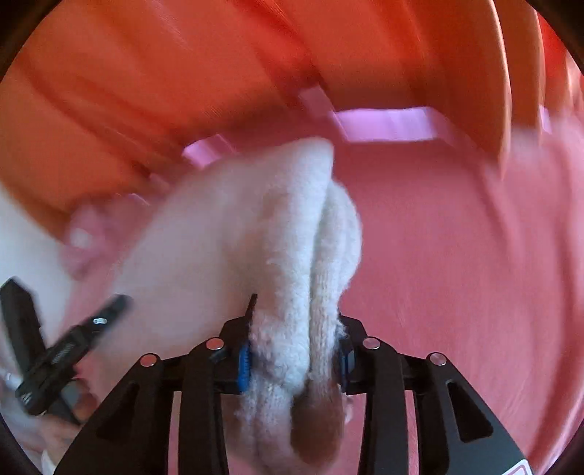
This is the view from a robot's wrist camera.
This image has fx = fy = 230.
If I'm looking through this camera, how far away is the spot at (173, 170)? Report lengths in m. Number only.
0.373
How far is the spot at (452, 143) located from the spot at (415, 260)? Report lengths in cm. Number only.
17.8
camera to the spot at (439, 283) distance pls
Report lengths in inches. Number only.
6.0
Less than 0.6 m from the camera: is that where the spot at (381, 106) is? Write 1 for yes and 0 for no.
1
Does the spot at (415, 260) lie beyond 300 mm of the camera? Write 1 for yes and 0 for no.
0
